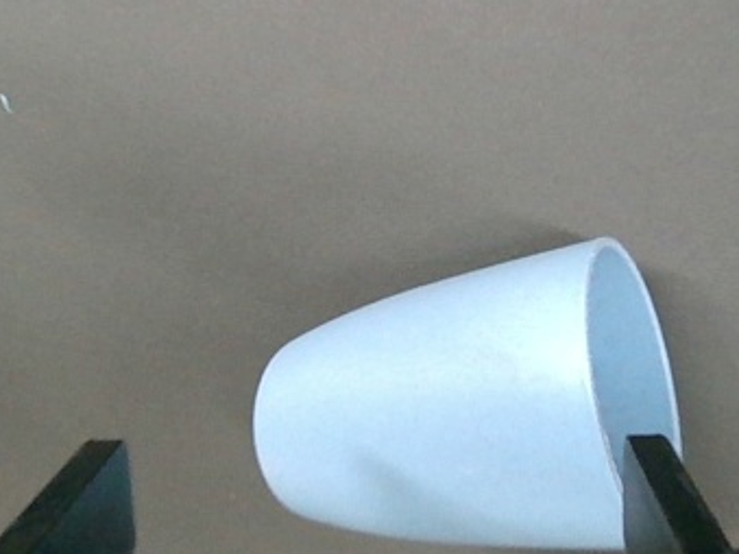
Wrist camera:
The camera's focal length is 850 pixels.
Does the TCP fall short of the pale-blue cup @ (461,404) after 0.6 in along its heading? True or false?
true
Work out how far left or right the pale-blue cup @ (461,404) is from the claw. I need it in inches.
Roughly 0.6 in right.
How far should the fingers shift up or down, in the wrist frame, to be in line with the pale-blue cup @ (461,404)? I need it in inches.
Roughly 0.2 in up.
